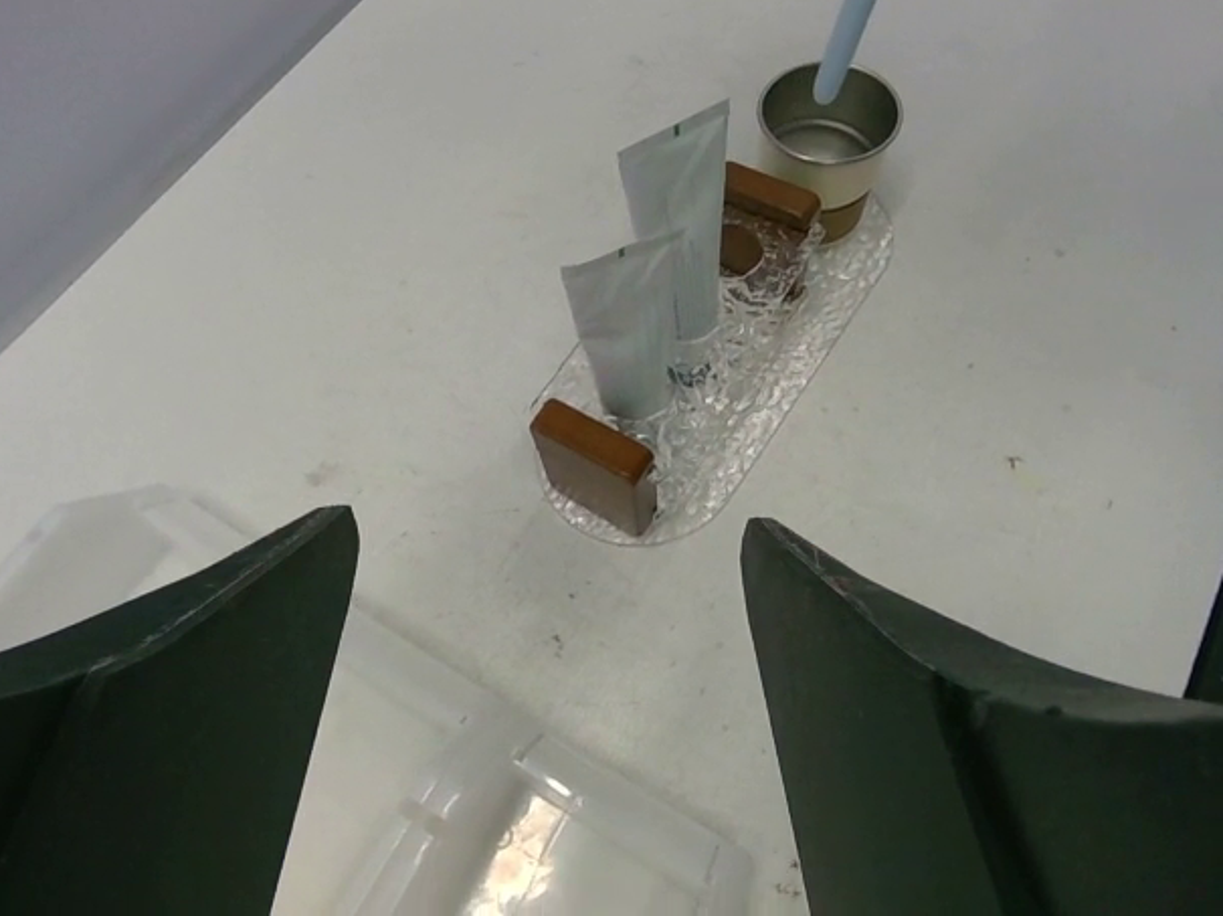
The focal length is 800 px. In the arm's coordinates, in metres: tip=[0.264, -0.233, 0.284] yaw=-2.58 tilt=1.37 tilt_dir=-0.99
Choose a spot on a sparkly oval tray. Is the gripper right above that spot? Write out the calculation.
Sparkly oval tray: at (775, 338)
Spot straight below the gripper: (625, 734)
Offset right in the image ~ 0.093 m
Offset up in the image ~ 0.215 m
Image right, in the arm's axes = (cos(yaw), sin(yaw)) = (cos(-2.58), sin(-2.58)) = (-0.846, -0.533)
Image up, in the arm's axes = (-sin(yaw), cos(yaw)) = (0.533, -0.846)
Move = offset right * image right + offset up * image up = 0.093 * (-0.846, -0.533) + 0.215 * (0.533, -0.846) = (0.036, -0.231) m
Goal = tip + move = (0.264, -0.233) + (0.036, -0.231) = (0.300, -0.464) m
Distance to move = sqrt(0.036**2 + (-0.231)**2) = 0.234 m
Lined up (within 0.02 m)? 0.234 >= 0.02, so no
